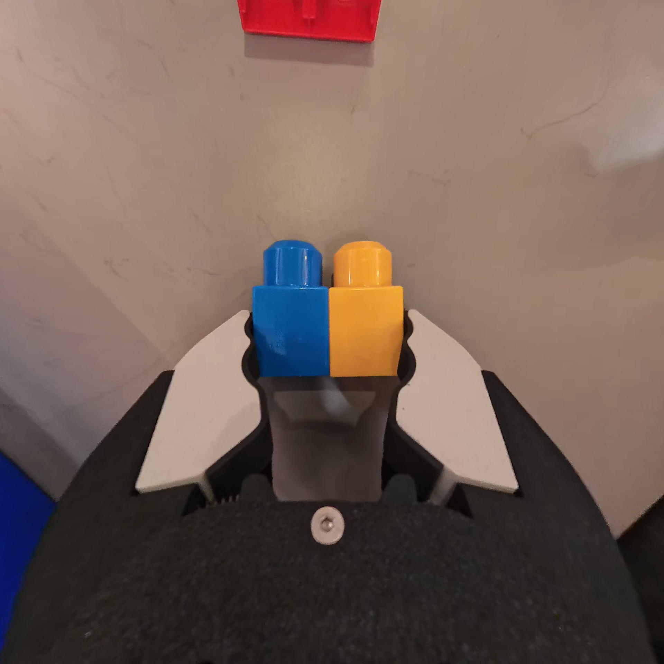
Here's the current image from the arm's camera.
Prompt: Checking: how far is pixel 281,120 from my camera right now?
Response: about 14.0cm

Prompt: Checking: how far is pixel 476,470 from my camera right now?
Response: about 6.1cm

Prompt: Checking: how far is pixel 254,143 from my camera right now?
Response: about 13.9cm

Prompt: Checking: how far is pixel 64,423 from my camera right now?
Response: about 14.2cm

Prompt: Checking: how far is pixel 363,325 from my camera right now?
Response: about 11.4cm

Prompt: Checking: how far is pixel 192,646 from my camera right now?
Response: about 3.7cm

